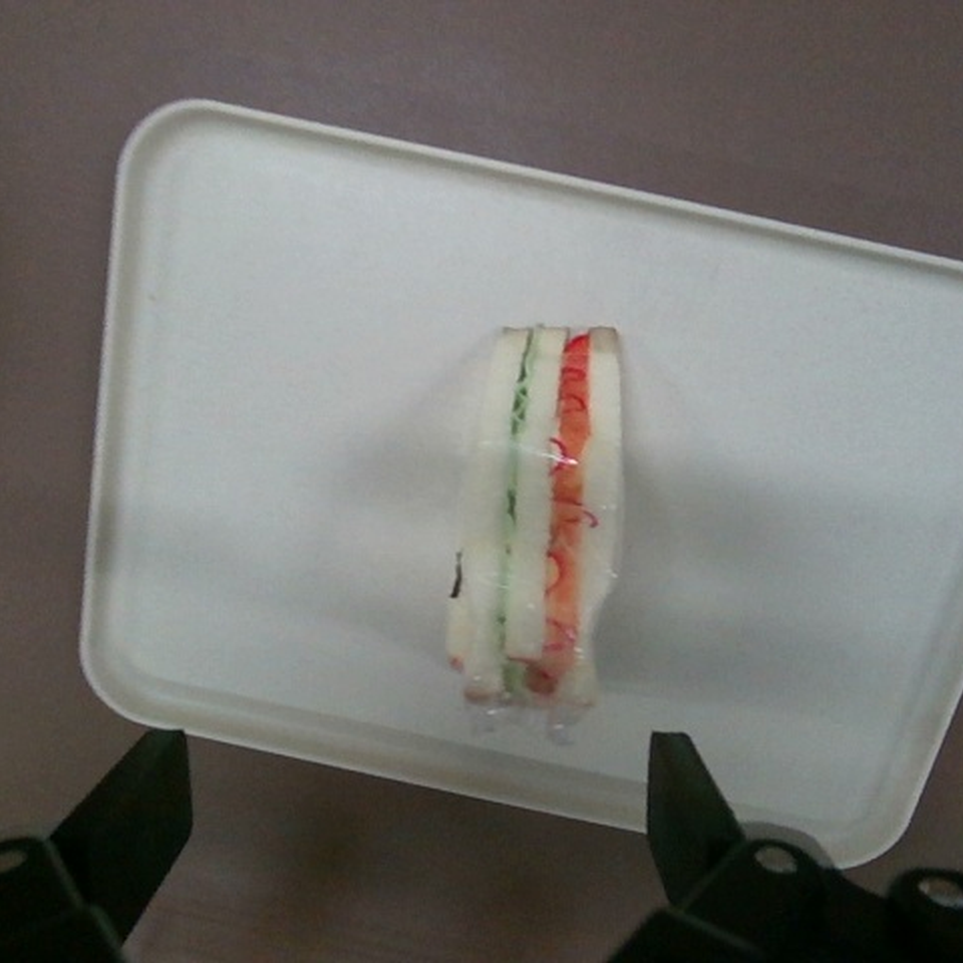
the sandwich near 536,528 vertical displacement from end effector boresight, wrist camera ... Up by 23mm.
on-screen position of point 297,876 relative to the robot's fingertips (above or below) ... Below.
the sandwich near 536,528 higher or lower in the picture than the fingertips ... Higher.
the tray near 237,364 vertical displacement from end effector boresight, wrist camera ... Up by 78mm.
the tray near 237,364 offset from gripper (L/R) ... Left by 87mm.
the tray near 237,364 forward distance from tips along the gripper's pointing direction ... 169mm.
